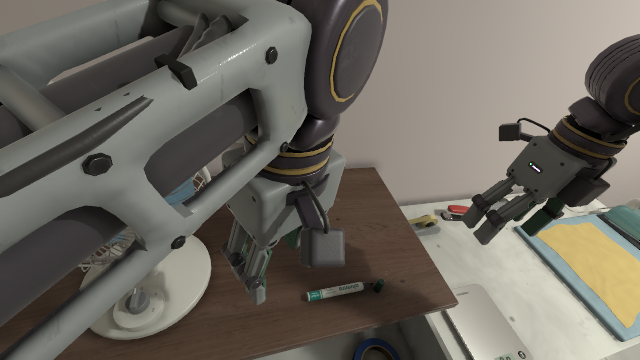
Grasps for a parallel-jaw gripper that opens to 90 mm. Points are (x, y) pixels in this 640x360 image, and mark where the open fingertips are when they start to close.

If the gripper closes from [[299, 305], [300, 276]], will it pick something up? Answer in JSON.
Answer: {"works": false, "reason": "misses"}

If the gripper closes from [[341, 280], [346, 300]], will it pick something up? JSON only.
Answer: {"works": true}

